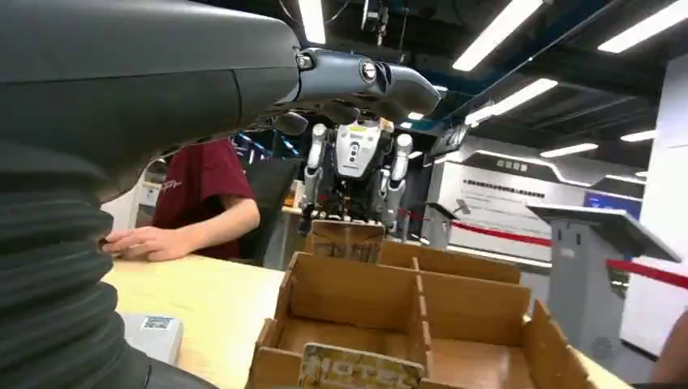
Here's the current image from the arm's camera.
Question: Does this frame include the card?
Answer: Yes

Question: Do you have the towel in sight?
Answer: No

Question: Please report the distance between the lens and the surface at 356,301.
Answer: It's roughly 11.0 inches from the lens.

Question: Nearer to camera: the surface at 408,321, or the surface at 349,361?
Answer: The closer one is the surface at 349,361.

